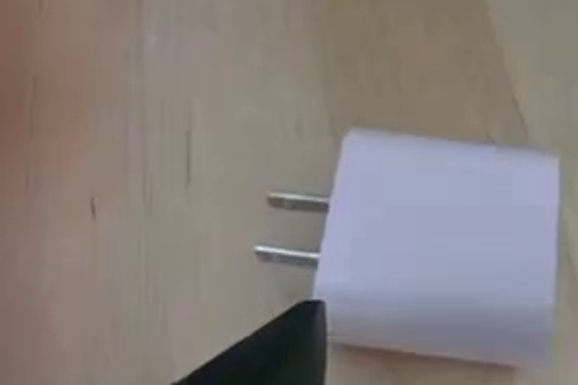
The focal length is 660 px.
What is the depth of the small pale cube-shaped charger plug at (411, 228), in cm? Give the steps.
Actual span ≈ 4.2 cm
Opposite edges: (397, 351), (423, 137)
Apparent span = √((423 - 397)² + (351 - 137)²) = 216 px
Depth = focal length · actual span / apparent span = 660 · 4.2 / 216 = 12.8 cm
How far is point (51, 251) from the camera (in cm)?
15.0
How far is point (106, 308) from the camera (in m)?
0.143
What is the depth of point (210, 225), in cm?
15.2
